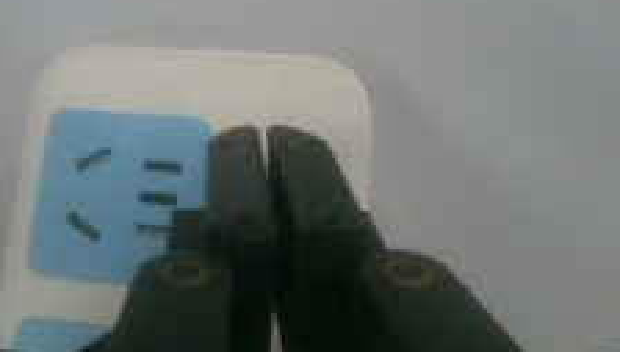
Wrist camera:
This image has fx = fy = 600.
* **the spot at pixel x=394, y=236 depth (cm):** 15.1
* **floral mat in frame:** no
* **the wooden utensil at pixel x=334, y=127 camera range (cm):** not in frame
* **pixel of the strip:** x=330, y=87
